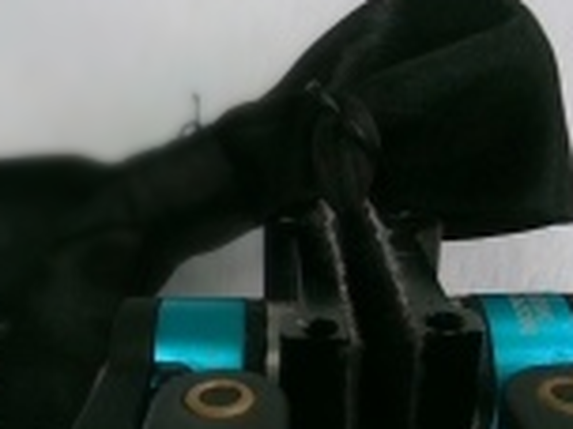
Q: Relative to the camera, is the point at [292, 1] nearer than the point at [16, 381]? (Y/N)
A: N
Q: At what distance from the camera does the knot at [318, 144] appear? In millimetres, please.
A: 106 millimeters
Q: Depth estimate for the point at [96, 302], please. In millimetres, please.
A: 114 millimeters
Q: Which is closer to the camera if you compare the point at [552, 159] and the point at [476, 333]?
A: the point at [476, 333]
